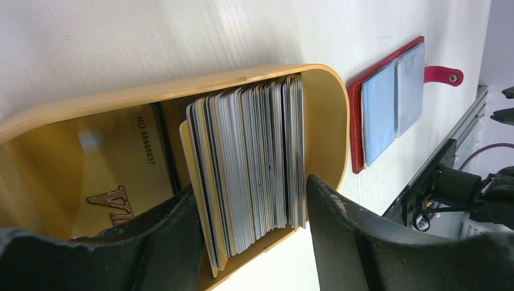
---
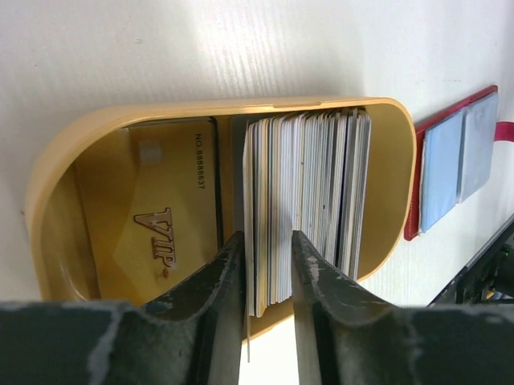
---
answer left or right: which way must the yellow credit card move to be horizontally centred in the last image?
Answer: right
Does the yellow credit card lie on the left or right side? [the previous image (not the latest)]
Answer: left
